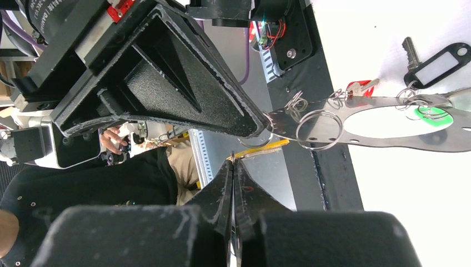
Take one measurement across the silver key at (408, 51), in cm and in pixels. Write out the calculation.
Actual size ≈ 2.9 cm
Opposite edges: (404, 40), (415, 67)
Size in the image = sqrt((415 - 404)^2 + (67 - 40)^2) = 29 px
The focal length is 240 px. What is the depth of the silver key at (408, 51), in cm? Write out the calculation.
Distance from the camera = focal length * actual size / size in the image = 240 * 2.9 / 29 = 24.0 cm
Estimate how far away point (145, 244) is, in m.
0.030
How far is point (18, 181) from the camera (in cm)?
82.8
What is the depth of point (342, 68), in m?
0.296
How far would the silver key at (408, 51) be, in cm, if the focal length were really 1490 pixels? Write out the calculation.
Distance from the camera = focal length * actual size / size in the image = 1490 * 2.9 / 29 = 149.0 cm
